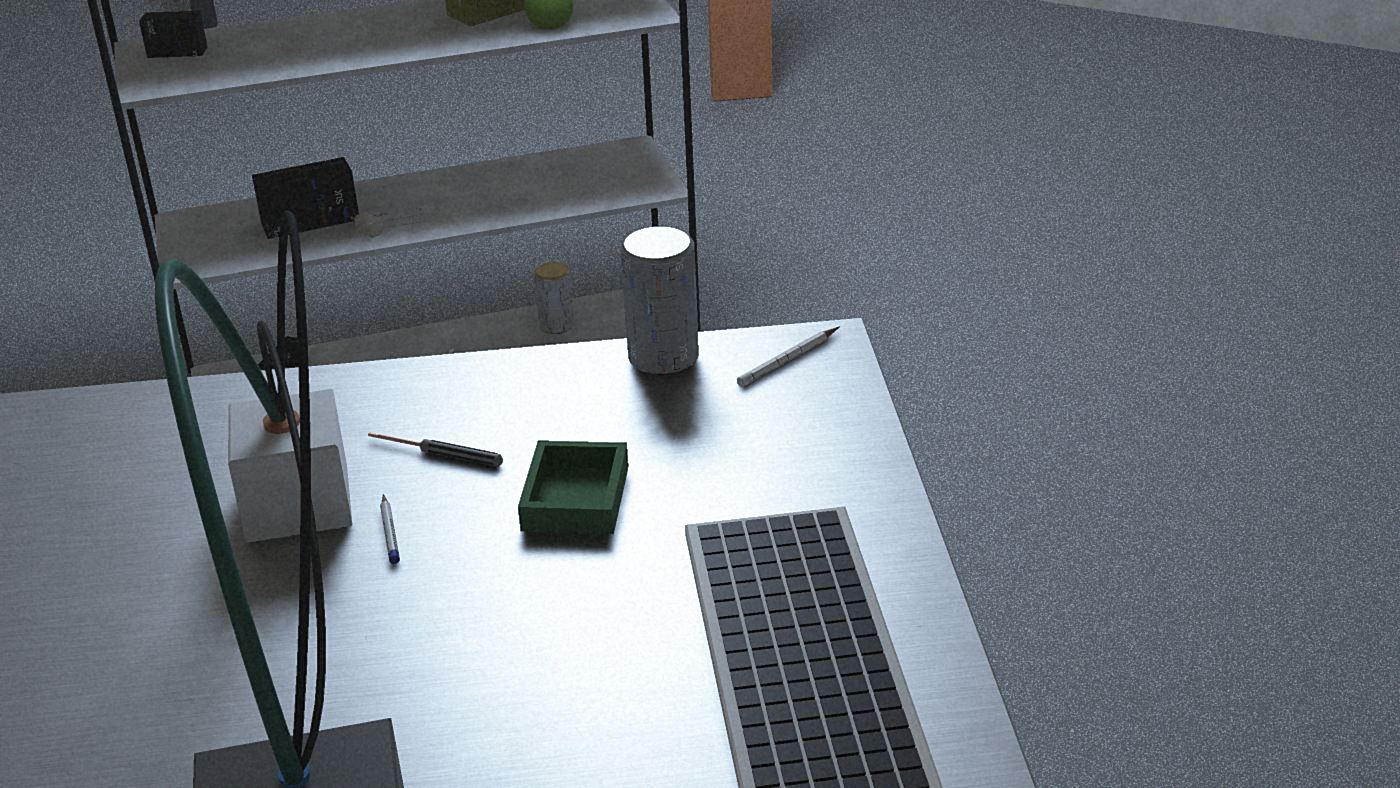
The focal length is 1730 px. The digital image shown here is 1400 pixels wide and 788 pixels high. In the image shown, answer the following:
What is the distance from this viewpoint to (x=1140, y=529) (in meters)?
2.699

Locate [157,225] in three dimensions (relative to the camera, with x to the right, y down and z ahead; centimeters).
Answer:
(-93.3, -29.0, 297.5)

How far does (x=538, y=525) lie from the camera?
4.548 feet

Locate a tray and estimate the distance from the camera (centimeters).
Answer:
[574,487], 143.4 centimeters

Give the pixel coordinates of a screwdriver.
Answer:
[450,450]

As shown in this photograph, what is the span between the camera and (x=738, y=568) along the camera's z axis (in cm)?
131.5

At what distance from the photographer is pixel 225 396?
5.170 ft

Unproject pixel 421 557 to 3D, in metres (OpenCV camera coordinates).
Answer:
(-0.220, 0.129, 1.368)

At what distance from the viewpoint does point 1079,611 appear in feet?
8.342

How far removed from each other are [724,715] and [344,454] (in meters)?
0.445

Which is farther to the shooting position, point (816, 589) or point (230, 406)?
point (230, 406)

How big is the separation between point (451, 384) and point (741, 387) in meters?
0.265

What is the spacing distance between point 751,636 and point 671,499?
20.1 centimetres

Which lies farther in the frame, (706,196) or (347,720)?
(706,196)

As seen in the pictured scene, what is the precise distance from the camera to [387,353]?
3.201 metres

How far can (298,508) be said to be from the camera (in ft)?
4.536

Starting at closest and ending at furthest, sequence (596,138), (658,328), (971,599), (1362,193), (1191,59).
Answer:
(658,328) → (971,599) → (1362,193) → (596,138) → (1191,59)

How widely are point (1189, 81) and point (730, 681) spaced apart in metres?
3.271

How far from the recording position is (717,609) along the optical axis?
127.6cm
